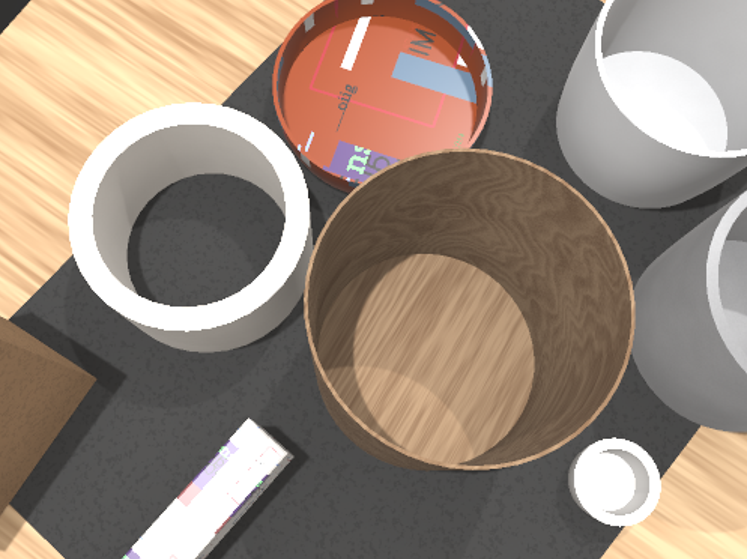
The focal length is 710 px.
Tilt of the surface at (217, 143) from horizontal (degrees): 90
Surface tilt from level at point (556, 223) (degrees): 90
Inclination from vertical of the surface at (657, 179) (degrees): 2
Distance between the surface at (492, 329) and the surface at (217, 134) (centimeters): 14
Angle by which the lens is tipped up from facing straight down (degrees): 16
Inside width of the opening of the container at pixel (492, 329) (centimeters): 10
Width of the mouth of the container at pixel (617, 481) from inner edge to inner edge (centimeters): 3
